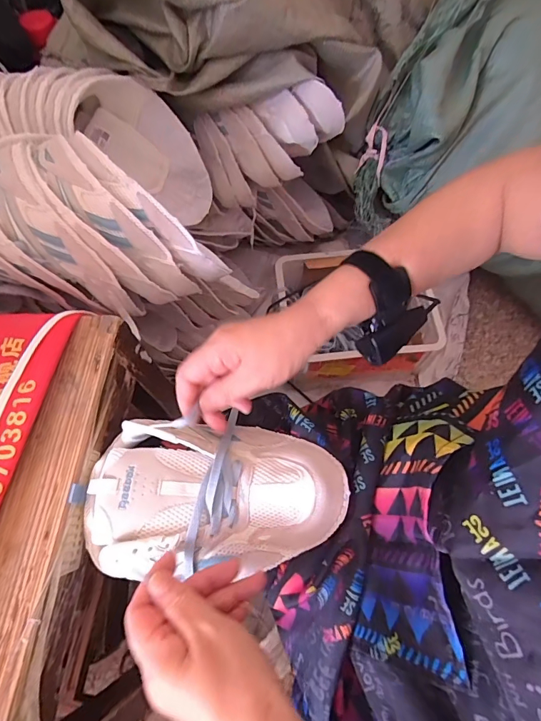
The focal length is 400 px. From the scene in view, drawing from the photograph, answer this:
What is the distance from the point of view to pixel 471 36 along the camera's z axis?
2.228ft

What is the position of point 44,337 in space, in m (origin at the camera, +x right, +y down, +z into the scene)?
(-0.229, -0.024, 0.406)

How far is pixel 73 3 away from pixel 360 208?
0.54 m

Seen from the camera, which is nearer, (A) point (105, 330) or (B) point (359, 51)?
(A) point (105, 330)

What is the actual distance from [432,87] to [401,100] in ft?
0.32

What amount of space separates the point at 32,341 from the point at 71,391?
6.9 cm

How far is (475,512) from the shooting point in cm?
22.8

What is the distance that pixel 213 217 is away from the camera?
2.643 feet

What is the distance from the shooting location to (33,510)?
0.34 metres

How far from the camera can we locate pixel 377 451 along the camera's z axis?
0.36 metres

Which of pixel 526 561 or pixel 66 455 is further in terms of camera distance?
pixel 66 455

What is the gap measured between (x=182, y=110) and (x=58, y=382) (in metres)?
0.50

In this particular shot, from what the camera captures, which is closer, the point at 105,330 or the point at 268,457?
the point at 268,457

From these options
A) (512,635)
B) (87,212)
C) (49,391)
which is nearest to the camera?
(512,635)

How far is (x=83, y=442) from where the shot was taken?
1.204ft

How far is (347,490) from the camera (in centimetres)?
33.7

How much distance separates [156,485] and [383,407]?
0.22 m

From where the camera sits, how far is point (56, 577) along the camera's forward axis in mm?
327

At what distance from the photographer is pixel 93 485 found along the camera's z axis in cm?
33.1

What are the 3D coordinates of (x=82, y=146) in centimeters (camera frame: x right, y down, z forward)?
(-21.1, -24.0, 44.9)

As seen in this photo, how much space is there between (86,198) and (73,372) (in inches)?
7.56

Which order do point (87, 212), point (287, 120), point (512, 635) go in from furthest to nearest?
point (287, 120)
point (87, 212)
point (512, 635)

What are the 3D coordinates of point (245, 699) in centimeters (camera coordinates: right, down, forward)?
(-1.4, 19.1, 22.5)
